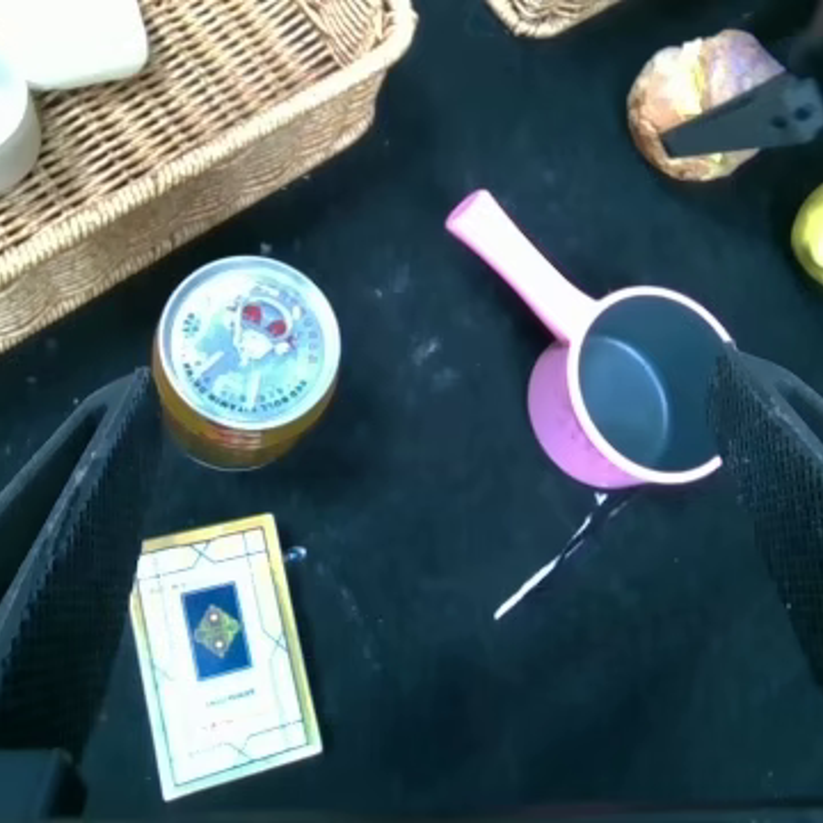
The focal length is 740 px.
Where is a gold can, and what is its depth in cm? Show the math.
Position in the image: (248, 344)
Edges: (152, 363), (339, 363)
Span in the image = 339 - 152 = 187 px
Actual span ~ 6.1 cm
Depth = focal length * actual span / span in the image = 740 * 6.1 / 187 = 24.1 cm
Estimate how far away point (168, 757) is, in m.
0.28
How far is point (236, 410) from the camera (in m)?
0.24
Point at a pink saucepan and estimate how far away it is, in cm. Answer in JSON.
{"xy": [625, 369], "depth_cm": 36.9}
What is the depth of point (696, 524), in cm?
36.6
